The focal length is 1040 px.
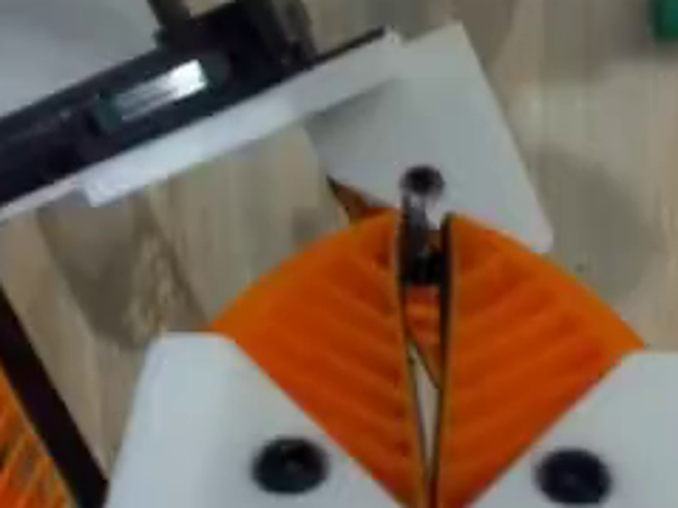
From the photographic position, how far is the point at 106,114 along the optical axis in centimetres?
21.4

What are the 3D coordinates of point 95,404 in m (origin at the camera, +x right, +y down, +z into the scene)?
(-0.101, 0.063, 0.446)

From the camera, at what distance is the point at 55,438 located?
0.870 feet

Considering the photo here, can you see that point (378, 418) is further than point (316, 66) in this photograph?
No

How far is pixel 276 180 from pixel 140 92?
0.676 feet

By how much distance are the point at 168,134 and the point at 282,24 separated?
1.29 inches

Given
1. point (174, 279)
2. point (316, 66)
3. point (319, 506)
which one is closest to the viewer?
point (319, 506)

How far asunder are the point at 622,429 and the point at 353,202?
0.373 feet

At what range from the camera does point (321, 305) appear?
17.9 centimetres

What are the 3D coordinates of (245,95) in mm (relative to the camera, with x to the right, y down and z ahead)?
(-19, -33, 212)

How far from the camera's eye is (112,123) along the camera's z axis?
0.215 m

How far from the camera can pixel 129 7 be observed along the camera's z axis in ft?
0.663

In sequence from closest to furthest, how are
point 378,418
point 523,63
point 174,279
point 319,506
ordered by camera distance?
1. point 319,506
2. point 378,418
3. point 523,63
4. point 174,279

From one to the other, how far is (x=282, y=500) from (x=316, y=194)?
300mm

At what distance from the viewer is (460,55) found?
219mm

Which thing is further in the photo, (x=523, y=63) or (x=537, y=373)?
(x=523, y=63)

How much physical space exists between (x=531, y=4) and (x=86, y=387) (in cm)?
24.1

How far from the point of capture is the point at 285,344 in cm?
17.1

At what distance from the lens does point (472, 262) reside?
182 mm

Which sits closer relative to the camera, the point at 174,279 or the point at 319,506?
the point at 319,506

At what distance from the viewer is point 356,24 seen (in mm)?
400

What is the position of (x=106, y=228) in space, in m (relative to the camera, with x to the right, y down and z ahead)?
(-0.094, -0.011, 0.427)
